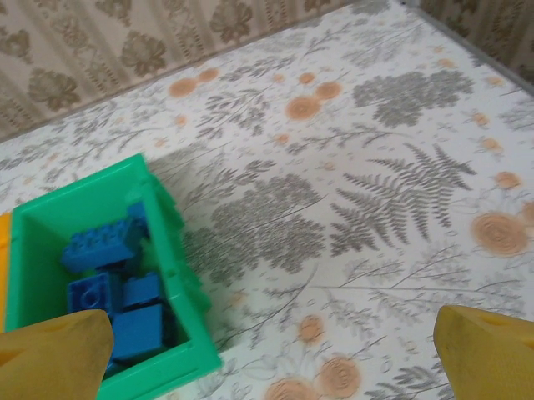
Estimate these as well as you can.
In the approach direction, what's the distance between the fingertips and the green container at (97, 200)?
190 millimetres
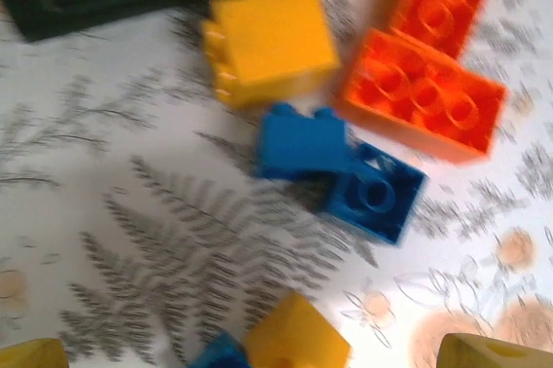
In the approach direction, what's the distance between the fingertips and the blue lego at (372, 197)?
70 millimetres
